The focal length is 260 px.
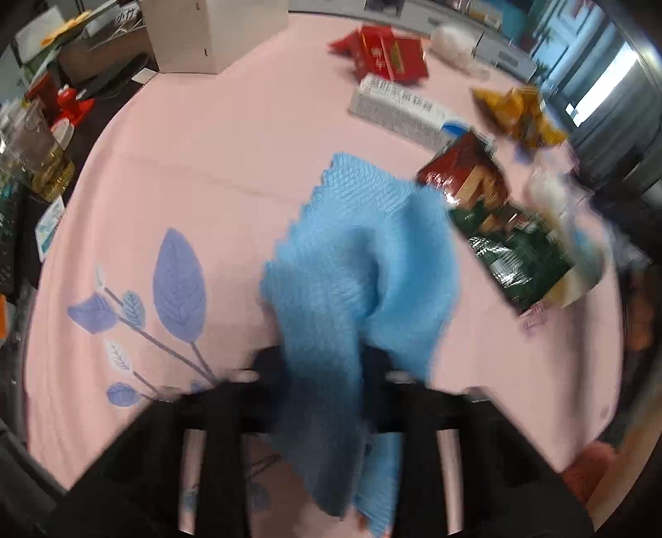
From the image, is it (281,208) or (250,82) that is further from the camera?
(250,82)

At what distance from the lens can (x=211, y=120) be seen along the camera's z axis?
174mm

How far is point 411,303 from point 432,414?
2.86 inches

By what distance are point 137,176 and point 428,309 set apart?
0.729 feet

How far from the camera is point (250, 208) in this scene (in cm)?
15.3

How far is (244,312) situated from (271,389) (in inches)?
2.58

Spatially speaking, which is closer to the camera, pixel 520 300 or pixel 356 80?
pixel 520 300

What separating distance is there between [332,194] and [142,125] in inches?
7.77

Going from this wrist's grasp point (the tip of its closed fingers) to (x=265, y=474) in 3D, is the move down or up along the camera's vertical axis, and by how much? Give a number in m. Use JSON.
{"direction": "down", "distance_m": 0.083}

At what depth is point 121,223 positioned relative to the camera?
0.457 feet

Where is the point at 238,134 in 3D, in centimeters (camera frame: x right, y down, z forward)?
(-6.5, -10.3, 17.1)

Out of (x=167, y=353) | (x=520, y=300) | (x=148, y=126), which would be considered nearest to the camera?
(x=167, y=353)

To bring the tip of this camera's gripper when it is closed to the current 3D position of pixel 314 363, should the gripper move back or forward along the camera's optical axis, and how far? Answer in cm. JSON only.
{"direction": "back", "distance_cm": 2.1}

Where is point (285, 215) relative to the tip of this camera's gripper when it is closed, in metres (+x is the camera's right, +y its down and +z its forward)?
(-0.022, -0.067, 0.023)

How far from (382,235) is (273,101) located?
0.155 meters

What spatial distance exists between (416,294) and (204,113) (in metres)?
0.220

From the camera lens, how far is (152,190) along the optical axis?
0.490 feet

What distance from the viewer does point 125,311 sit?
0.123m

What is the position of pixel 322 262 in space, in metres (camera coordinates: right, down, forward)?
(0.000, -0.003, 0.136)

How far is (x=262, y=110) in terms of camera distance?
0.596 ft

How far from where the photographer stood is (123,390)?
0.353 ft

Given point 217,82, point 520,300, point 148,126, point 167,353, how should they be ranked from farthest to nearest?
point 217,82
point 148,126
point 520,300
point 167,353

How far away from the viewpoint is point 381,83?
179mm

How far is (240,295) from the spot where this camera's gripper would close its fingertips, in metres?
0.050

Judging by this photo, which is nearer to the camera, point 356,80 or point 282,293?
point 282,293

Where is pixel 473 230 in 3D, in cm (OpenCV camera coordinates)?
(10.9, -2.7, 15.9)

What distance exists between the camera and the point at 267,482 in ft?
0.344
